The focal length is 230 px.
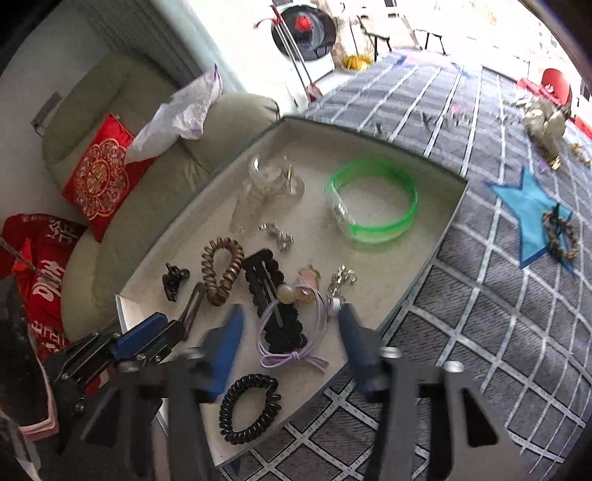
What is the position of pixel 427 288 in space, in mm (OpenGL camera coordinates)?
(95, -25, -136)

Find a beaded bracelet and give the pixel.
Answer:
(561, 237)

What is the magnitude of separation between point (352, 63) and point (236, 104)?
1.632 meters

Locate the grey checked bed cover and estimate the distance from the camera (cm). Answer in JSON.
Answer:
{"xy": [481, 296], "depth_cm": 11.6}

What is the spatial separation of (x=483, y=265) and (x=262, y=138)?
248 millimetres

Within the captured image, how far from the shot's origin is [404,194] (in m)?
0.166

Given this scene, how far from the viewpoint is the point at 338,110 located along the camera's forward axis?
0.258 metres

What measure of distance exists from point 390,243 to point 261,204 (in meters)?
0.124

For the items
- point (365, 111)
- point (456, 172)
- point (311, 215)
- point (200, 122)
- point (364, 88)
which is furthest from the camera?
point (200, 122)

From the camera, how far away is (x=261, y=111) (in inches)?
17.65

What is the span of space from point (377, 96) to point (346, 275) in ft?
0.886

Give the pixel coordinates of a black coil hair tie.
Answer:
(248,407)

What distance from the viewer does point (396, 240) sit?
155 millimetres

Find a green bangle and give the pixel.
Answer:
[374,200]

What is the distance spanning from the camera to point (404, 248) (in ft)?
0.494

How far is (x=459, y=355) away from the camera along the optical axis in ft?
0.353

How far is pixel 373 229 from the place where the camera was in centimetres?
15.0

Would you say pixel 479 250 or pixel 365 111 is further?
pixel 365 111

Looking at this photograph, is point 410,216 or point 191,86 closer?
point 410,216

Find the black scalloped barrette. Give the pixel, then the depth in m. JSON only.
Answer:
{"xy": [274, 303], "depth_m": 0.158}

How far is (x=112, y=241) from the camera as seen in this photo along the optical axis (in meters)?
0.538

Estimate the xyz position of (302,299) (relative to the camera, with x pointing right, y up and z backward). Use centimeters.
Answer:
(0.9, -3.2, -15.5)
